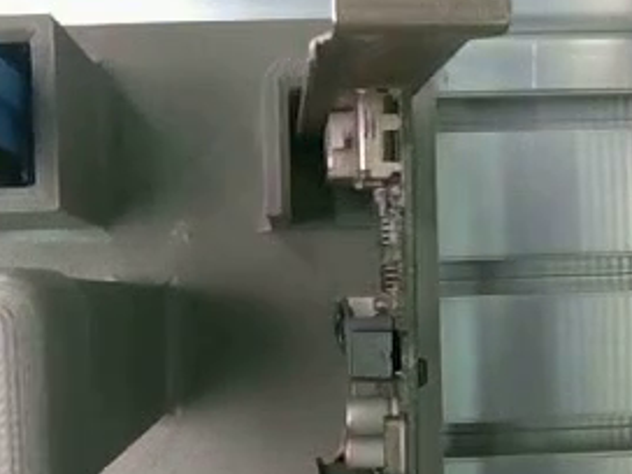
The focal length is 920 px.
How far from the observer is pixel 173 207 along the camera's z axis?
21.8 cm

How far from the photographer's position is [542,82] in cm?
22.8

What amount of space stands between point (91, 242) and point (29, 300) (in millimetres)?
141

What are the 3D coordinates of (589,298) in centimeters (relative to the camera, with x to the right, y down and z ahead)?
(6.7, 1.5, 22.4)

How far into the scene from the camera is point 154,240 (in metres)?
0.218

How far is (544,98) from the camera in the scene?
0.746ft

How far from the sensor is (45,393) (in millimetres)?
78

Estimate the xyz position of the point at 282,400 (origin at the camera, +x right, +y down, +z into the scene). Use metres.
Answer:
(-0.008, 0.039, 0.217)

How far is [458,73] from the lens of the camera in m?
0.228

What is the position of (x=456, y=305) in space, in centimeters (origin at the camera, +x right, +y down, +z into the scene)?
(3.5, 1.7, 22.5)

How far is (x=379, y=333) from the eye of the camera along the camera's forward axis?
146 mm

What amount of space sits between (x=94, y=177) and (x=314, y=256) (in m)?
0.054

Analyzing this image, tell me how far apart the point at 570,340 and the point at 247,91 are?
3.89 inches

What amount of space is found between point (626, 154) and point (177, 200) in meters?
0.110

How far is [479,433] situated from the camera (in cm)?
22.3

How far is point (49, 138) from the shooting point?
0.181 meters

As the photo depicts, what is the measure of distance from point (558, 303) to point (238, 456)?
87 mm

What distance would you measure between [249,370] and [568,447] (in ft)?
0.266
